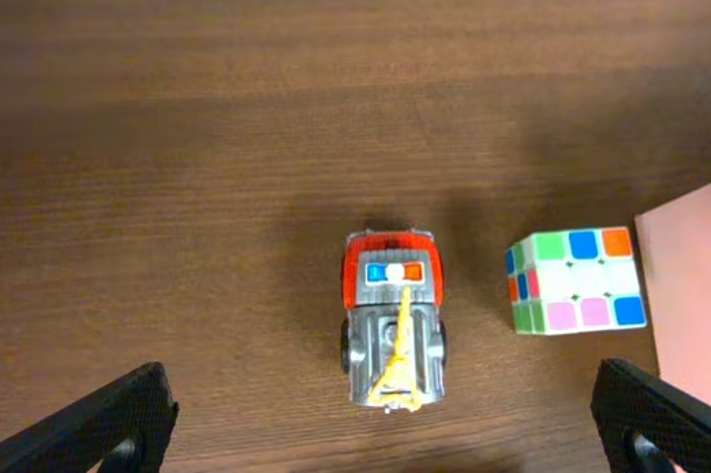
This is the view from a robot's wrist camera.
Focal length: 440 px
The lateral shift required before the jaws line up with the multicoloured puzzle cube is 4.1 in right.
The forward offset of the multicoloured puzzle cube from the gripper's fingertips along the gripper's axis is 5.4 in.
